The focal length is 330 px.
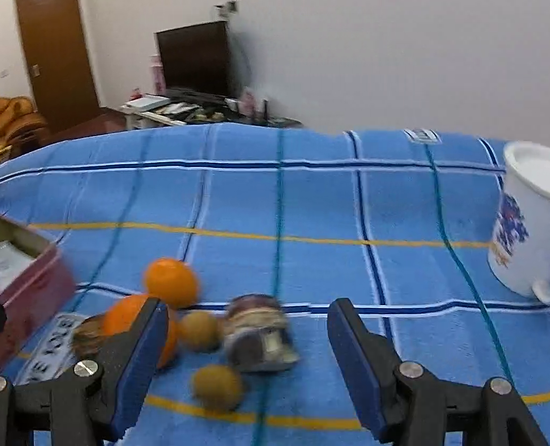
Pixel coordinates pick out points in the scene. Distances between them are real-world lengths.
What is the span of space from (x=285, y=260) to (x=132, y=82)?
3.239 m

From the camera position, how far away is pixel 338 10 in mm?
1119

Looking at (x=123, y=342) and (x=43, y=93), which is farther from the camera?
(x=43, y=93)

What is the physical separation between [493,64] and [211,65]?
141.2 centimetres

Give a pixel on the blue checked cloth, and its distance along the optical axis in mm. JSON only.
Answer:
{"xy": [350, 226], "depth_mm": 290}

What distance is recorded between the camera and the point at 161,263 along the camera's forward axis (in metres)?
0.219

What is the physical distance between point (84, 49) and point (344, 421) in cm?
459.8

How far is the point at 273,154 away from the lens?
1.049 ft

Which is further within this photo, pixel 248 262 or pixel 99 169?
pixel 99 169

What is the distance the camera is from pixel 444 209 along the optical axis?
28.0 cm

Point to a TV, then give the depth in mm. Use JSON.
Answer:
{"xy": [194, 58], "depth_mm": 1720}

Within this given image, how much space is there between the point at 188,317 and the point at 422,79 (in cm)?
119.0

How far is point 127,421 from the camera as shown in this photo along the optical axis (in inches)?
2.46

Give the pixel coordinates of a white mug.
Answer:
(545, 226)

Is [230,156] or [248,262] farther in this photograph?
[230,156]

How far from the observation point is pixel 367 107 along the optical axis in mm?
1267

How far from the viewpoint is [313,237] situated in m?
0.280

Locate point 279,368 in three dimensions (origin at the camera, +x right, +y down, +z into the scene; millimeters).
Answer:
(3, 80, 169)

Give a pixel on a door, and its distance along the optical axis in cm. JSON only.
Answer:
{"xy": [56, 55], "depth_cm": 301.7}

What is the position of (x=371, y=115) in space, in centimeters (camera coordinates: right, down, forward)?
(40.6, -44.5, 127.0)

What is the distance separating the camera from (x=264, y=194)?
31.0cm
